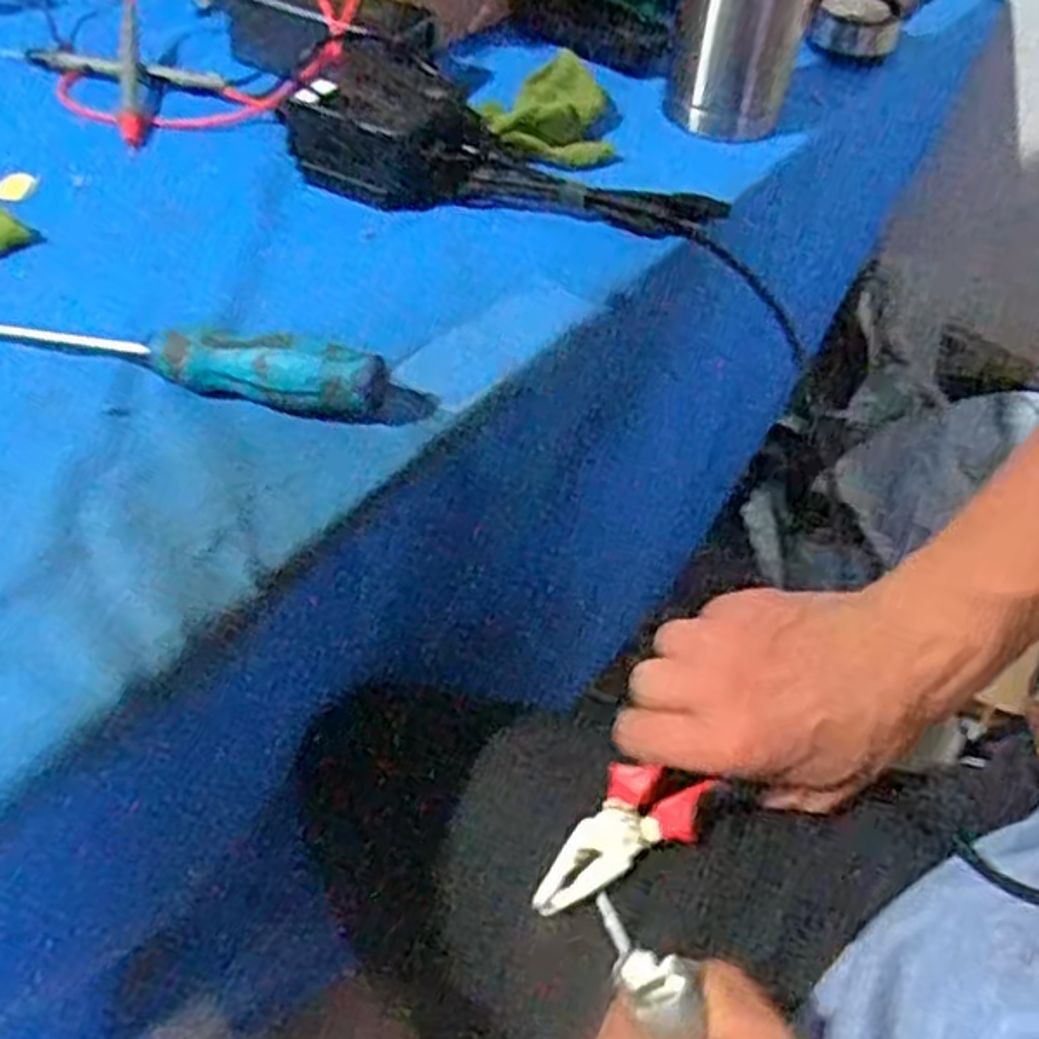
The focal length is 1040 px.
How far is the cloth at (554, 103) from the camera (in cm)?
65.4
